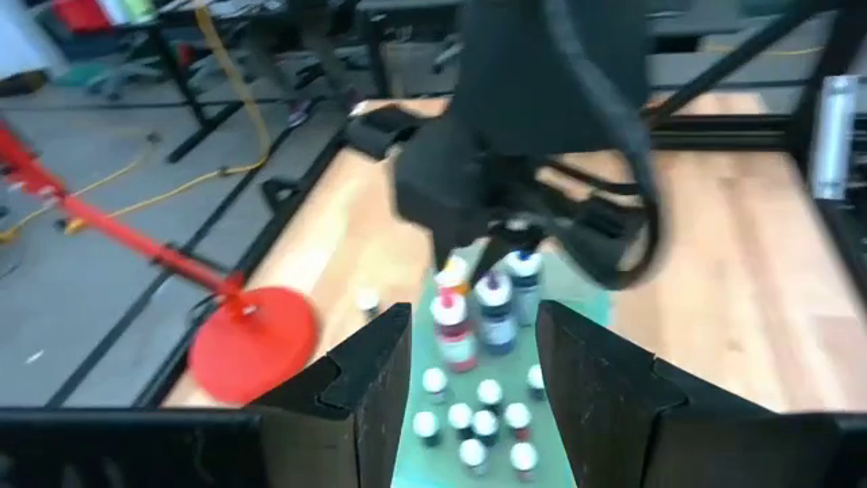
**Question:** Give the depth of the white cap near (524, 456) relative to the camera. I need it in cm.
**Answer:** Close to 35.5 cm.

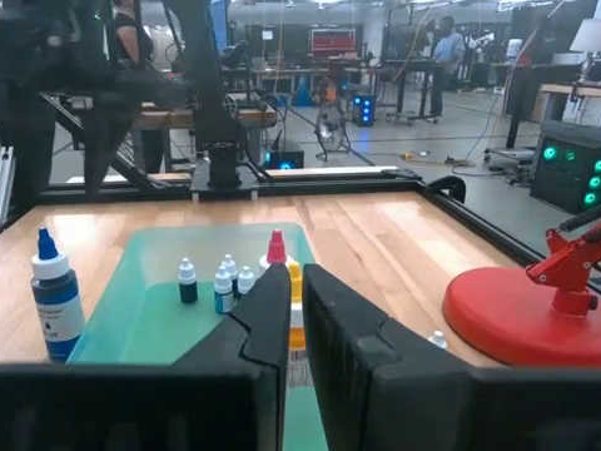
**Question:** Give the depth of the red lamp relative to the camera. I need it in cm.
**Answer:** Close to 36.5 cm.

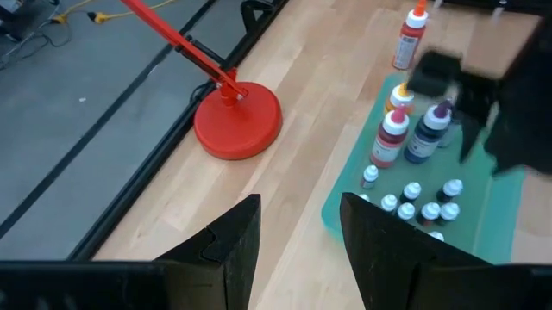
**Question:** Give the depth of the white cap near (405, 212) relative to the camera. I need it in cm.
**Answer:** Close to 33.3 cm.

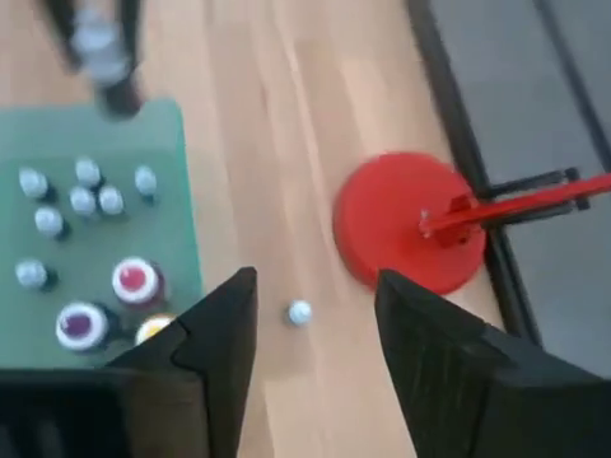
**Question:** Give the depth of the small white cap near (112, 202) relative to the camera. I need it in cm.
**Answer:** Close to 33.6 cm.

